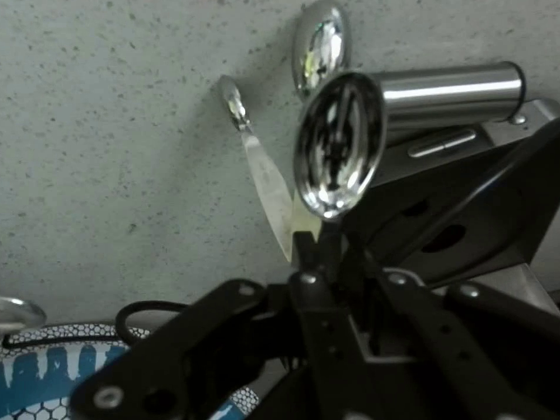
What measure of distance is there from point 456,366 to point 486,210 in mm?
257

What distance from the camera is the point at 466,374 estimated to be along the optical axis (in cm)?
8.4

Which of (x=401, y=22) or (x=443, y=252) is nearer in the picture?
(x=401, y=22)

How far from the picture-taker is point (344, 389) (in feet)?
0.251

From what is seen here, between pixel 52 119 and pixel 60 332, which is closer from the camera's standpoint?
pixel 52 119

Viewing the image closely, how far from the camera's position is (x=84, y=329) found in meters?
0.368

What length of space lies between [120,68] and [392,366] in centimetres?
17.6

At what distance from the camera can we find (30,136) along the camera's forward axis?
0.705ft

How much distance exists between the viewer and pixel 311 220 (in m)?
0.178

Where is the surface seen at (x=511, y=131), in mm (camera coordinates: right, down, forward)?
(137, -47, 270)

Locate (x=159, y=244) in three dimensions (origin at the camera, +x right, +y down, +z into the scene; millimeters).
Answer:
(-88, 25, 308)

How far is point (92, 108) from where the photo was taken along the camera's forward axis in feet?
0.694

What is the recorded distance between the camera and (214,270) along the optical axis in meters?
0.352

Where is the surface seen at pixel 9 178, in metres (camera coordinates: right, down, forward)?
(-0.153, -0.018, 0.232)

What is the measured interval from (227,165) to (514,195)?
200mm

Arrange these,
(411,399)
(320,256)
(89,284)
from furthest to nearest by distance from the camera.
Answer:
(89,284) → (320,256) → (411,399)

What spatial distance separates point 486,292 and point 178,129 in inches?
6.75

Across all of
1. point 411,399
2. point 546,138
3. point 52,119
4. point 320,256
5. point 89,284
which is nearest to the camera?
point 411,399

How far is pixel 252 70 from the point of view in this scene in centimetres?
21.7

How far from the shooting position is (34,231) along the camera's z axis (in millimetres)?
270

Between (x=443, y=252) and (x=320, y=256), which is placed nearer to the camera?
(x=320, y=256)

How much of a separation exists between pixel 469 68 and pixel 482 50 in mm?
28

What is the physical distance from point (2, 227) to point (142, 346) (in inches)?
8.73
